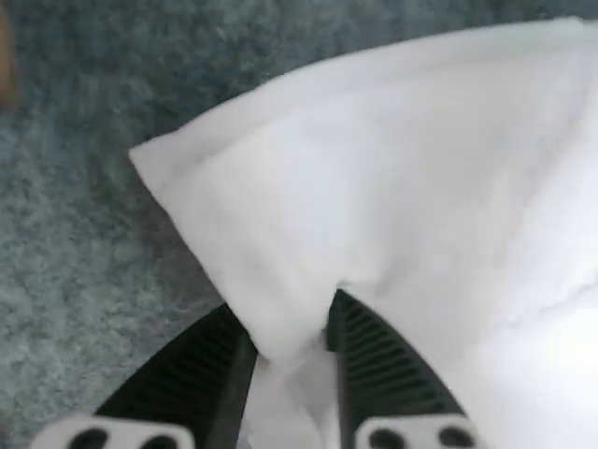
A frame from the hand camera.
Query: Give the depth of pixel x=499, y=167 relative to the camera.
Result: 101 mm
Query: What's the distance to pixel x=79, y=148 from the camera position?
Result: 99 mm
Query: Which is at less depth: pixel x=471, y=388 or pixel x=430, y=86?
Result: Pixel x=430, y=86
